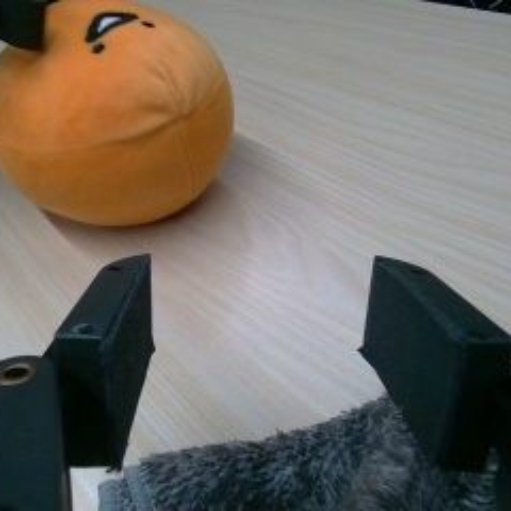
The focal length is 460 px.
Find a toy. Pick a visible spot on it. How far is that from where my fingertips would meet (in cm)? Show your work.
Where the fingertips would meet: at (250, 282), depth ≈ 11.2 cm
Toy: at (105, 118), depth ≈ 20.1 cm
Forward = object depth - fingertip depth = 20.1 - 11.2 = 8.9 cm
Right of the fingertips ≈ -5.6 cm
Down from the fingertips ≈ -6.6 cm
Straight-line distance = √(forward² + right² + down²) = √(8.9² + (-5.6)² + (-6.6)²) = 12.4 cm
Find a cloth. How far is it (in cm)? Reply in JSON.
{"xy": [318, 469], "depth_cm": 13.9}
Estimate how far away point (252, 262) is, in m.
0.233
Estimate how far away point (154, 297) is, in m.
0.225
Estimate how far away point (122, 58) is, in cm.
20.0
